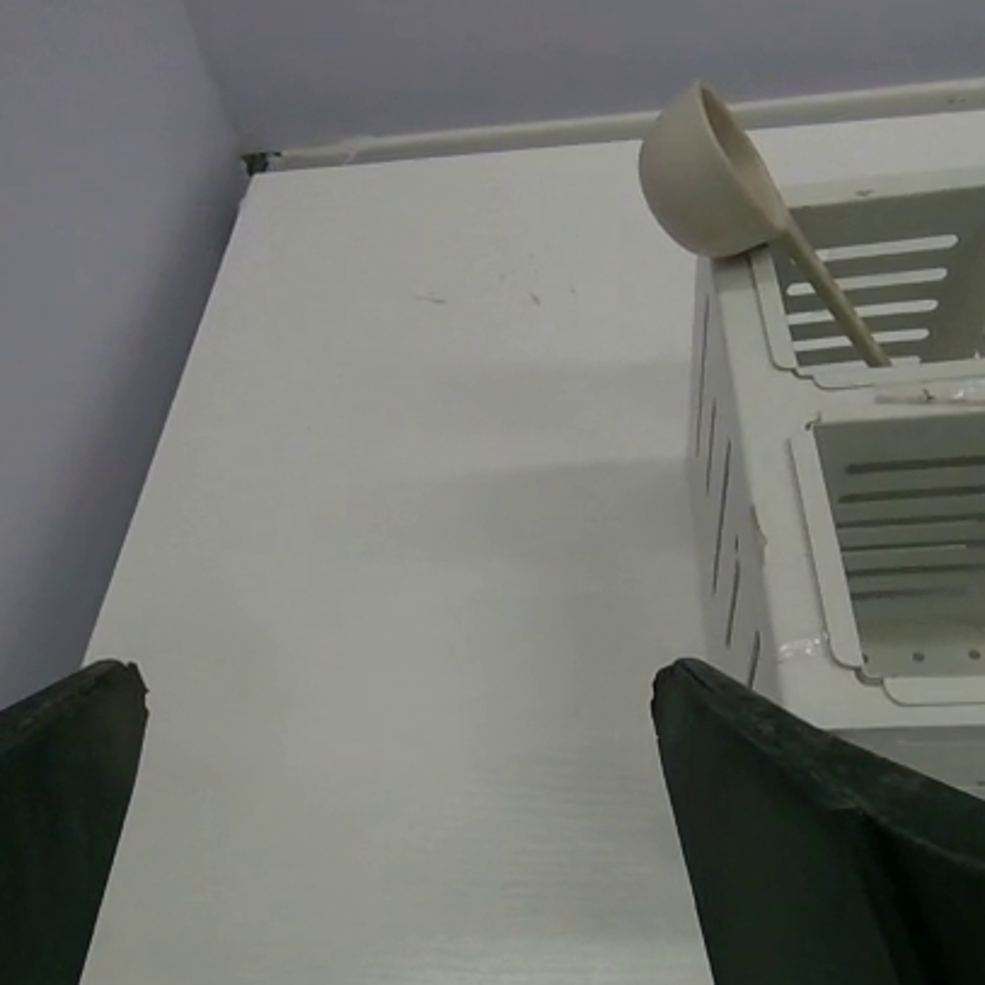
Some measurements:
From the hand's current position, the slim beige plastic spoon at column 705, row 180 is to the right.
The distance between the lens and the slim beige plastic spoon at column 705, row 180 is 26.7 centimeters.
